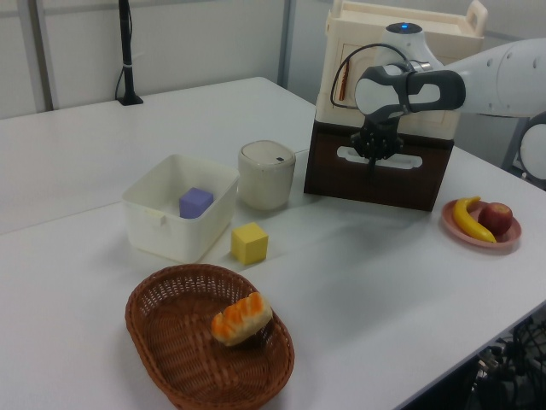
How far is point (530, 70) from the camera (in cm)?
68.7
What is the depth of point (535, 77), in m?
0.68
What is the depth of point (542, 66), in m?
0.67
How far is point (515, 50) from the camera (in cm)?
72.0
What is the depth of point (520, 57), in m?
0.70
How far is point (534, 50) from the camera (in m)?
0.69
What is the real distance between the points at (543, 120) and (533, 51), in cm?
12.2
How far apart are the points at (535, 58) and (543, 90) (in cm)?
4.5
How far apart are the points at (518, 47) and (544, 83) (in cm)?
8.0
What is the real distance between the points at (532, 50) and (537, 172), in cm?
17.6
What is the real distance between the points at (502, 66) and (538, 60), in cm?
5.7
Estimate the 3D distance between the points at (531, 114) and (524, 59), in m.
0.08
